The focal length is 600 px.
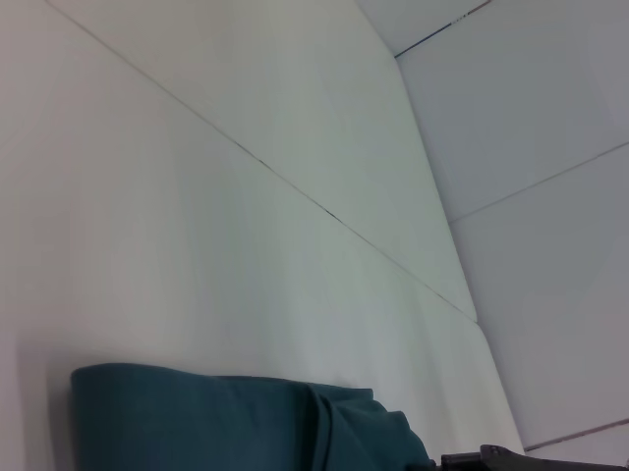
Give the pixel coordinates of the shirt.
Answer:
(226, 421)

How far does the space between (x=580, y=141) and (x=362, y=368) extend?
62.6cm

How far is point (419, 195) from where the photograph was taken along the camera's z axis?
90.8 cm

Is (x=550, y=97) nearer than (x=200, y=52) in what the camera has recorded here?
No

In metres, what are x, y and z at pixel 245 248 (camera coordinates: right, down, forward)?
(-0.042, 0.006, 0.404)

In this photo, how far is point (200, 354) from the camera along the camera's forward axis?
32.1 centimetres

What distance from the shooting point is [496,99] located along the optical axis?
102.3 cm

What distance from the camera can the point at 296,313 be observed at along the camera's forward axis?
0.429 metres

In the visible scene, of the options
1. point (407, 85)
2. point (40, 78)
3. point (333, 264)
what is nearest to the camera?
point (40, 78)

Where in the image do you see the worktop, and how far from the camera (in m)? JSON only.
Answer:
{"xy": [246, 196], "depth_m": 0.435}

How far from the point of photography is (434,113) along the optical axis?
1088 mm

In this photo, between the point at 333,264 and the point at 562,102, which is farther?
the point at 562,102

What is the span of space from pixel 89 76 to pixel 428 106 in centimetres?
85.1

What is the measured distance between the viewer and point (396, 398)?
523mm

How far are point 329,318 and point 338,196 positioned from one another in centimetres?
16.9

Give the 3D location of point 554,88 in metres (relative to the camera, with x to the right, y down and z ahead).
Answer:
(0.395, -0.242, 0.968)

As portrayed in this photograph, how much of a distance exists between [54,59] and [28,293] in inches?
5.41

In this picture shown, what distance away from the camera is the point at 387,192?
2.510 ft

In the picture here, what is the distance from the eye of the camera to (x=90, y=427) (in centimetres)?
23.5
